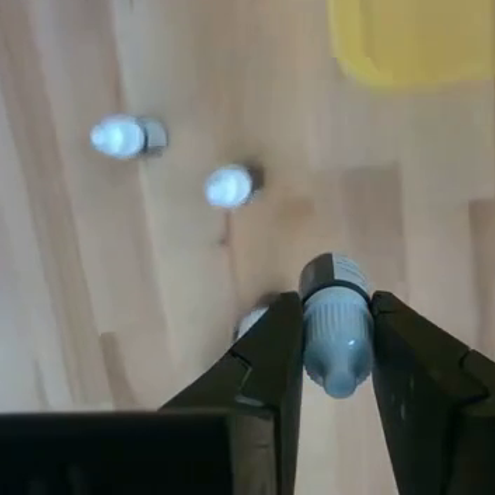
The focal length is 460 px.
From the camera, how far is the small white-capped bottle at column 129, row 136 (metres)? It's roughly 0.200 m from the lens.
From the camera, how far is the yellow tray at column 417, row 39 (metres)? It's roughly 0.205 m from the lens.
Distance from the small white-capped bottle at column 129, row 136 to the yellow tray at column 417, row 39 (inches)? About 5.3 in, straight-line.
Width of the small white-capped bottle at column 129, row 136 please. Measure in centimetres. That'd be about 1.9 cm.
